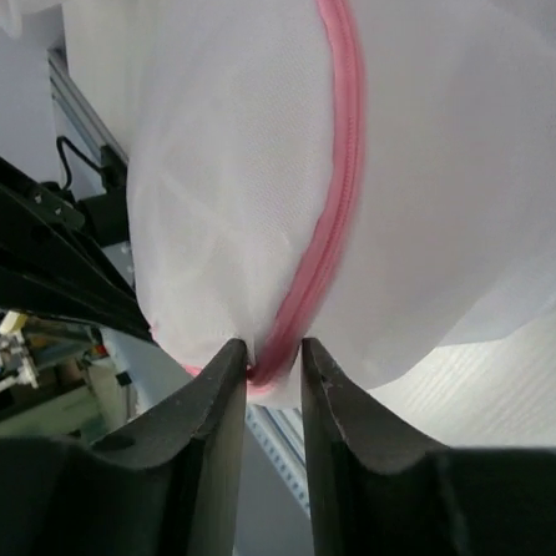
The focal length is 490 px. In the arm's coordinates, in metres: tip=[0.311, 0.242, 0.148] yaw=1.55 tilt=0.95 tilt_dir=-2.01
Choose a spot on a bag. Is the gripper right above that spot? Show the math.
Bag: at (350, 110)
Where the gripper would land: (273, 345)
Offset right in the picture ≈ 0.001 m
Offset up in the picture ≈ 0.066 m
Picture right, in the arm's axes = (cos(yaw), sin(yaw)) = (cos(1.55), sin(1.55)) = (0.021, 1.000)
Picture up, in the arm's axes = (-sin(yaw), cos(yaw)) = (-1.000, 0.021)
Move = offset right · picture right + offset up · picture up = 0.001 · (0.021, 1.000) + 0.066 · (-1.000, 0.021) = (-0.066, 0.002) m
New position = tip + move = (0.311, 0.242) + (-0.066, 0.002) = (0.245, 0.244) m
Distance to move = √((-0.066)² + 0.002²) = 0.066 m
Lined up (within 0.02 m)? 0.066 ≥ 0.02, so no
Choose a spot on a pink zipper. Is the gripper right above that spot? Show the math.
Pink zipper: at (317, 269)
Where the gripper would land: (273, 345)
Offset right in the picture ≈ 0.007 m
Offset up in the picture ≈ 0.026 m
Picture right, in the arm's axes = (cos(yaw), sin(yaw)) = (cos(1.55), sin(1.55)) = (0.021, 1.000)
Picture up, in the arm's axes = (-sin(yaw), cos(yaw)) = (-1.000, 0.021)
Move = offset right · picture right + offset up · picture up = 0.007 · (0.021, 1.000) + 0.026 · (-1.000, 0.021) = (-0.026, 0.008) m
New position = tip + move = (0.311, 0.242) + (-0.026, 0.008) = (0.285, 0.250) m
Distance to move = √((-0.026)² + 0.008²) = 0.027 m
Lined up (within 0.02 m)? 0.027 ≥ 0.02, so no
